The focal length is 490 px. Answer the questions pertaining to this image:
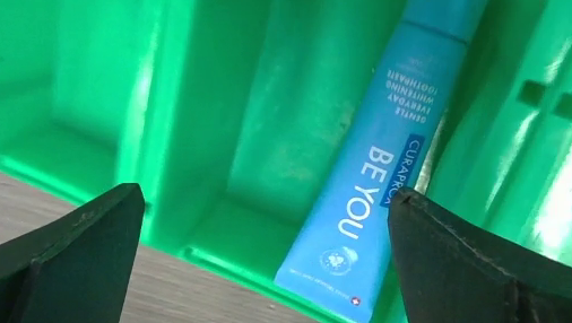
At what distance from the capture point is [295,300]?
233 millimetres

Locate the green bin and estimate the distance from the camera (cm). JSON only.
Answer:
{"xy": [172, 27], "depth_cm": 16.1}

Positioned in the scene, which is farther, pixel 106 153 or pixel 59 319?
pixel 106 153

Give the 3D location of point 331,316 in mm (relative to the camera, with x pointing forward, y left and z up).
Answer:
(226, -21, -70)

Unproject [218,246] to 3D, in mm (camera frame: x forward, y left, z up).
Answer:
(239, 33, -41)

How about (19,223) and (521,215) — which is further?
(19,223)

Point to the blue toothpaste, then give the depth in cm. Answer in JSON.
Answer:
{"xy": [387, 164], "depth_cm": 19.1}

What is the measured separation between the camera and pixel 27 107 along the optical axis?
0.27 m

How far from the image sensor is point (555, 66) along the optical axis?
13.1cm

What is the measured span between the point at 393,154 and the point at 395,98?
0.02m

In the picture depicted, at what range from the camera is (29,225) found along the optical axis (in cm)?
33.4

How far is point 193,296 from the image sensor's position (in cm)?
30.8

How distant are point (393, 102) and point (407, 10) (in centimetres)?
3.4

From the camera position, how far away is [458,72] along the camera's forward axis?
0.18 metres

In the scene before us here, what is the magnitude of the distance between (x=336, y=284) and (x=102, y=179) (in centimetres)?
13.4

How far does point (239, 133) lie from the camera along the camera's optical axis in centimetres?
25.2

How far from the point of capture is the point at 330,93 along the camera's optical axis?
23.2 cm

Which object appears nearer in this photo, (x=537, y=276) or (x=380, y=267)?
(x=537, y=276)

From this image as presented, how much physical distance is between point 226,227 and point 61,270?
159mm
